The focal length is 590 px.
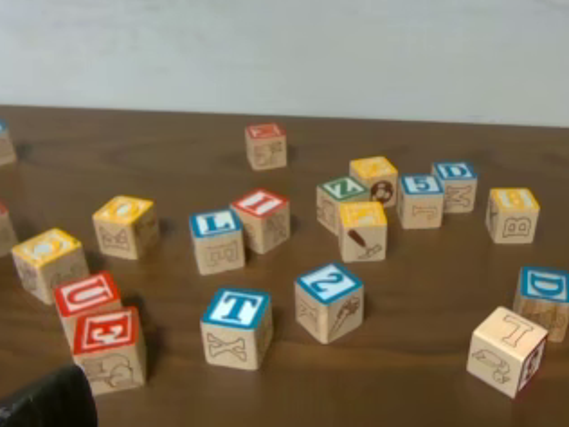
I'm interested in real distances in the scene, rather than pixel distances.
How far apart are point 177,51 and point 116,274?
0.941 feet

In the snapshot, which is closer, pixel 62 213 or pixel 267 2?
pixel 62 213

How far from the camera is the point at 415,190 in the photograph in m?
0.422

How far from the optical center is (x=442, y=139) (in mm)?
568

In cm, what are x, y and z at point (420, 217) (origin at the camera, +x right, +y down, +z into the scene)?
(10.3, 0.3, 43.1)

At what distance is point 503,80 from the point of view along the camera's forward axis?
22.61 inches

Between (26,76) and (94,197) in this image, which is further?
(26,76)

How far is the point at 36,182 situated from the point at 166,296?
0.662ft

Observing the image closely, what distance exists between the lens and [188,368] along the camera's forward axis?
1.090ft

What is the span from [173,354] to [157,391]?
1.05 inches

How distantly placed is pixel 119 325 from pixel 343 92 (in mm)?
370

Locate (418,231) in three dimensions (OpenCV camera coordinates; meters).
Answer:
(0.102, 0.014, 0.434)

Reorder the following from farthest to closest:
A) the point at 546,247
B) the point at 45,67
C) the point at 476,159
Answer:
the point at 45,67 → the point at 476,159 → the point at 546,247

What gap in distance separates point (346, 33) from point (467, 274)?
29.7cm

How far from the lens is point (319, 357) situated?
0.332 meters

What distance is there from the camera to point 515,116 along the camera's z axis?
23.29 inches

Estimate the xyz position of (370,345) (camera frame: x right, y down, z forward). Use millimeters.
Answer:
(50, 76, 337)

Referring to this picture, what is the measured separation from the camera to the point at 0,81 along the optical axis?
2.150 ft

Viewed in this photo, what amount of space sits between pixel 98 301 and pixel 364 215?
0.564ft

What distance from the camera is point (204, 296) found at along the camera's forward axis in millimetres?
384

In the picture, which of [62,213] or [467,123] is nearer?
[62,213]

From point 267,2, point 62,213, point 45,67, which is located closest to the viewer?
point 62,213

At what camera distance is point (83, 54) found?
2.059ft
